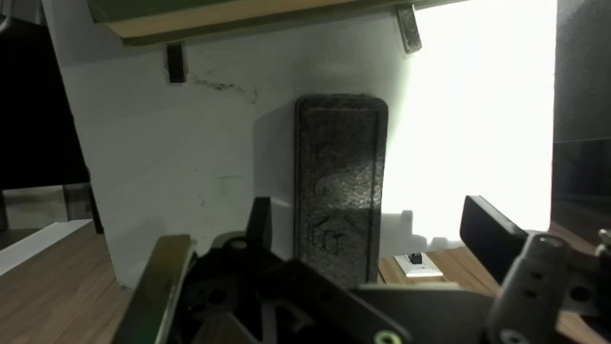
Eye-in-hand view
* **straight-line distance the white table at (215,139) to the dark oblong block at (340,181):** 85mm.
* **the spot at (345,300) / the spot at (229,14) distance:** 176mm.
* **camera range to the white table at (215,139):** 226mm.
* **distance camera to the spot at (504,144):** 225mm.
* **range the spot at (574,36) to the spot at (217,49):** 268mm.
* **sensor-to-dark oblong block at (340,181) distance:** 222mm.
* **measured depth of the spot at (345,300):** 80mm.
